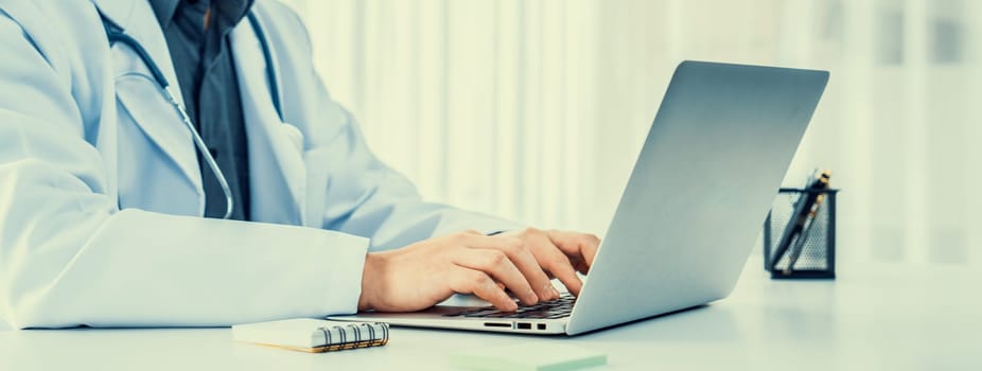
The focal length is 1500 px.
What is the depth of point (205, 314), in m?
1.181
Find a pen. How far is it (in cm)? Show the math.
Location: (800, 215)
Edges: (771, 266), (825, 171)
Size in the image = sqrt((825 - 771)^2 + (266 - 171)^2) = 109 px
Physical size ≈ 11.5 cm
Distance = focal length * physical size / size in the image = 1500 * 11.5 / 109 = 158.3 cm
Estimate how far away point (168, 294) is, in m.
1.181
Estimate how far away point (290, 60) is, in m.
1.887
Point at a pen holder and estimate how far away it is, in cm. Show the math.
Location: (803, 242)
Edges: (795, 278), (808, 189)
Size in the image = sqrt((808 - 795)^2 + (278 - 189)^2) = 90 px
Physical size ≈ 9.6 cm
Distance = focal length * physical size / size in the image = 1500 * 9.6 / 90 = 160.0 cm
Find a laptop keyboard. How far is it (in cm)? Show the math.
Location: (524, 310)
Edges: (443, 316), (572, 306)
Size in the image = sqrt((572 - 443)^2 + (316 - 306)^2) = 129 px
Physical size ≈ 10.5 cm
Distance = focal length * physical size / size in the image = 1500 * 10.5 / 129 = 122.1 cm
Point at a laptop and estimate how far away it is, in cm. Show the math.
Location: (672, 206)
Edges: (392, 324), (825, 74)
Size in the image = sqrt((825 - 392)^2 + (324 - 74)^2) = 500 px
Physical size ≈ 39.1 cm
Distance = focal length * physical size / size in the image = 1500 * 39.1 / 500 = 117.3 cm
